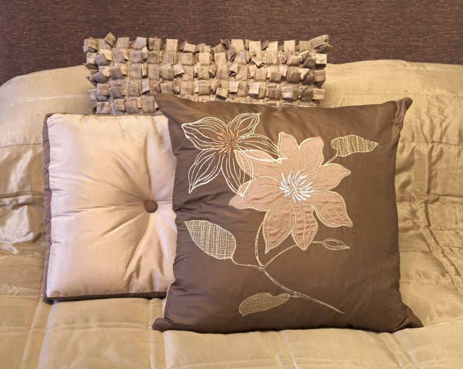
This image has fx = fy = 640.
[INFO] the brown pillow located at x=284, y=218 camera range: 1.14 m.
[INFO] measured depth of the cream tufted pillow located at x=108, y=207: 1.26 m.
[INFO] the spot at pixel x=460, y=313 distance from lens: 1.23 m.
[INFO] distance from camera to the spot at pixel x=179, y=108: 1.22 m.
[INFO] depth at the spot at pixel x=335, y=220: 1.15 m.
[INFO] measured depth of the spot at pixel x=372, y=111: 1.25 m.
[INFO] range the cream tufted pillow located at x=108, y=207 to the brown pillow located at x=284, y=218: 0.35 m.
